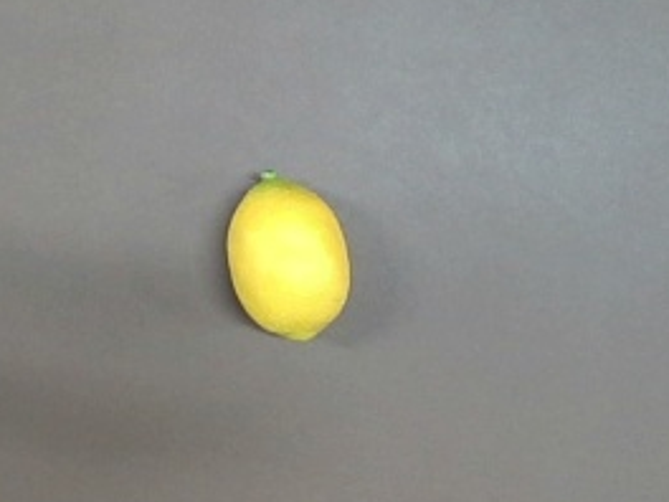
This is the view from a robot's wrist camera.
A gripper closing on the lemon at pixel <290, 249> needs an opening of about 6.2 centimeters.
